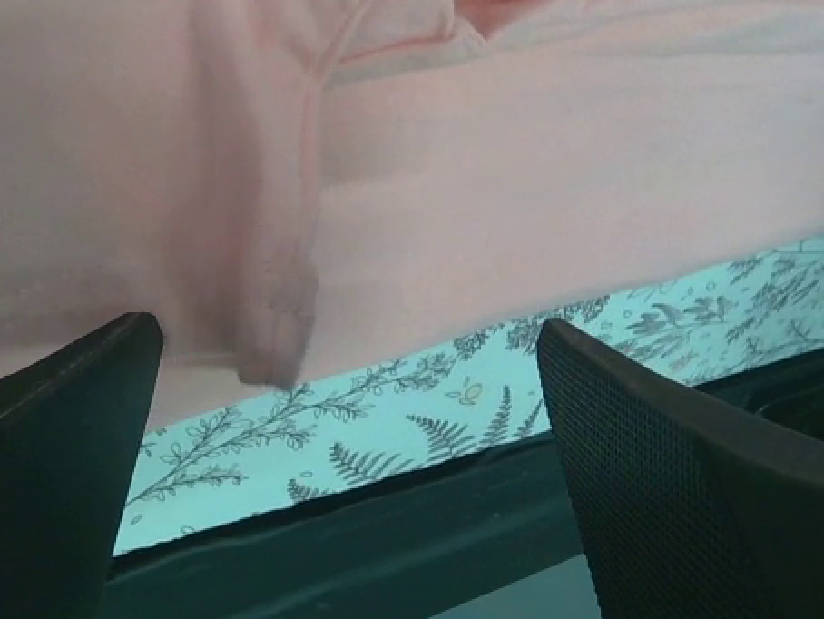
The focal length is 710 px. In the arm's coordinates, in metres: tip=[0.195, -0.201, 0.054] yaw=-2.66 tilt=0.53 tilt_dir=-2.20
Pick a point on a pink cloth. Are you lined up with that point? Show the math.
Pink cloth: at (494, 82)
Going straight down, the gripper lands at: (295, 264)
Gap right in the image ≈ 0.063 m
Gap up in the image ≈ 0.027 m
Image right, in the arm's axes = (cos(yaw), sin(yaw)) = (cos(-2.66), sin(-2.66)) = (-0.886, -0.463)
Image up, in the arm's axes = (-sin(yaw), cos(yaw)) = (0.463, -0.886)
Move = gap right * image right + gap up * image up = 0.063 * (-0.886, -0.463) + 0.027 * (0.463, -0.886) = (-0.043, -0.053) m
Goal = tip + move = (0.195, -0.201) + (-0.043, -0.053) = (0.152, -0.254) m
Length of the move = sqrt((-0.043)^2 + (-0.053)^2) = 0.068 m
Lined up (within 0.02 m)? 0.068 >= 0.02, so no
